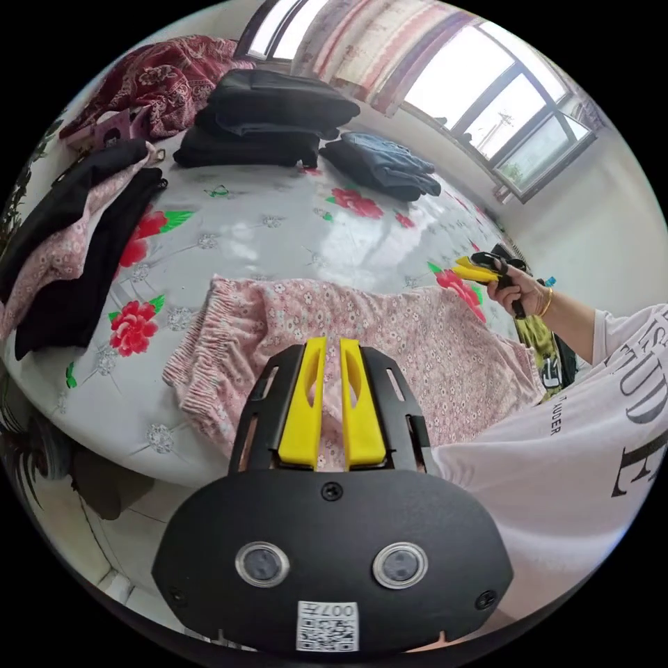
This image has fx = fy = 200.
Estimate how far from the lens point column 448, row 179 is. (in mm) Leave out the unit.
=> 1101
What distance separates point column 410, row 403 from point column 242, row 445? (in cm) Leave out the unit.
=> 7.1
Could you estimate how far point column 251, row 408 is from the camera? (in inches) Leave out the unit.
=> 2.9
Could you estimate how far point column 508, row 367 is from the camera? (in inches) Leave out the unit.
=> 14.7
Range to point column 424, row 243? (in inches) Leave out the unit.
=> 17.8
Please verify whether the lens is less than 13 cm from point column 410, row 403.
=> Yep
